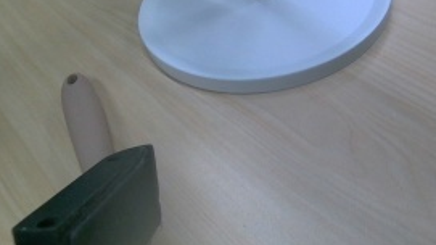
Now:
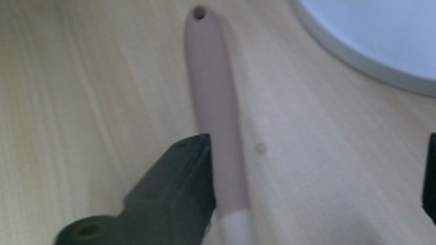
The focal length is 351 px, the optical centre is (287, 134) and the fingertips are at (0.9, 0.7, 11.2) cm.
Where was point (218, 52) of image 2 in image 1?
[89, 103]
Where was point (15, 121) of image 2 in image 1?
out of view
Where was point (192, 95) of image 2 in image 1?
[72, 140]
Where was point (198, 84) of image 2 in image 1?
[76, 130]
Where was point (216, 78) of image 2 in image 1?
[90, 122]
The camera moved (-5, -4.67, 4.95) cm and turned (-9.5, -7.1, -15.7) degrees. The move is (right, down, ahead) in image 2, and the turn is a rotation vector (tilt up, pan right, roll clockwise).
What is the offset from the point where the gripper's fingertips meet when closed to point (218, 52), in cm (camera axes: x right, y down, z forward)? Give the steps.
Same point in image 1: (89, 103)
Lens distortion: small
Corrected for the turn = (89, 103) rotated by (9.5, 7.1, 15.7) degrees = (159, 1)
Shift in x = 159 - 218 = -59 px
Pixels from centre = 159 - 287 = -128 px
Depth = (focal length * move right - pixels from centre * move ahead) / shift = (351 * (-5) - (-128) * 4.95) / (-59) = (-1755 - (-633.6)) / (-59) = -1121.4 / (-59) = 19.0 cm
Right of the camera = (x - centre x) * depth / focal length = (218 - 287) * 19.0 / 351 = -3.7 cm
Down from the camera = (y - centre y) * depth / focal length = (52 - 134) * 19.0 / 351 = -4.4 cm
From the fingertips = (right, down, depth) - fingertips = (-3.7, -4.4, 19.0) - (0.9, 0.7, 11.2) = (-4.6, -5.1, 7.8) cm
Is that point where the fingertips would close? no
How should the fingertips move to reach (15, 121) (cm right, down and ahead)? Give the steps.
Same point in image 1: out of view, so can't triangulate
Estimated depth ≈ 18.9 cm
Right of the camera ≈ -14.8 cm
Down from the camera ≈ -0.7 cm
From the fingertips = (right, down, depth) - fingertips = (-14.8, -0.7, 18.9) - (0.9, 0.7, 11.2) = (-15.7, -1.4, 7.7) cm
Is that point where the fingertips would close? no
